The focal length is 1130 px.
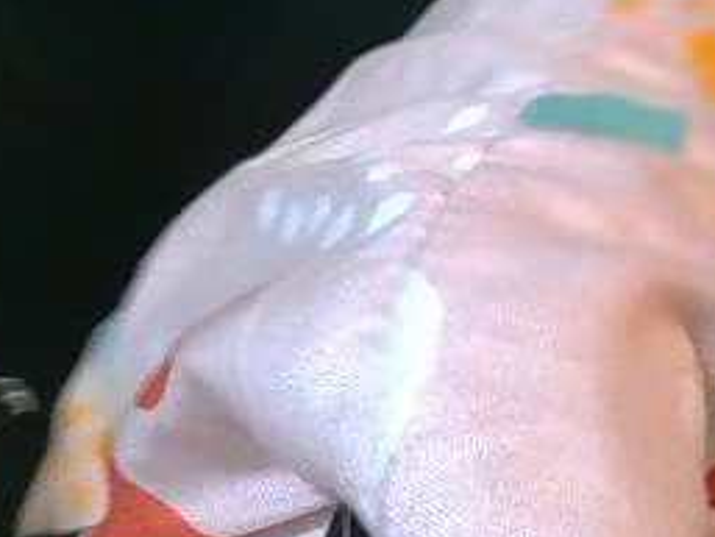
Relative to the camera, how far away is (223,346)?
11.4cm

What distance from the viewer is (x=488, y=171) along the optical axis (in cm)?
12.8

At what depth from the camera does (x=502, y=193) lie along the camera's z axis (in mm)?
120

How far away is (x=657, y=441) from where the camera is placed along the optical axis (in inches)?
3.31

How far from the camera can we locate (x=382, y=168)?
137mm

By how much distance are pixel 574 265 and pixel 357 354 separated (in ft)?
0.077

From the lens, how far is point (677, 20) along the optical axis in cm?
19.1

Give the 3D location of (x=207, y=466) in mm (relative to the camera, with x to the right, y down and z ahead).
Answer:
(-17, 22, 126)

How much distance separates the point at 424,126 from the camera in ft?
0.501

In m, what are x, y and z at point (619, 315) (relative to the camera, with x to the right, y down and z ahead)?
(0.022, 0.004, 0.097)

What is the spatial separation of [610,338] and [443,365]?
1.5 centimetres

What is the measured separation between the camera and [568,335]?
9.0 centimetres

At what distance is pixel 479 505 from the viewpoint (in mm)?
76

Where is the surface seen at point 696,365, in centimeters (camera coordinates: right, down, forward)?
(3.3, 0.9, 10.9)
